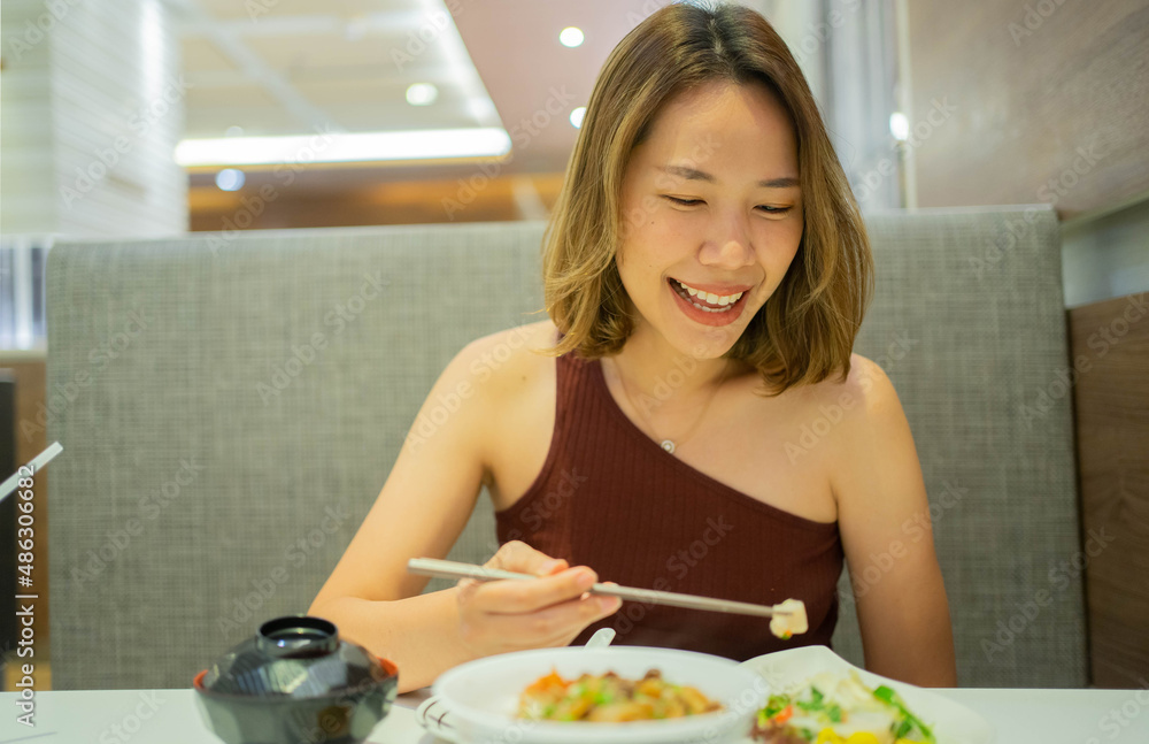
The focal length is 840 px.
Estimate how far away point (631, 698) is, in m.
0.582
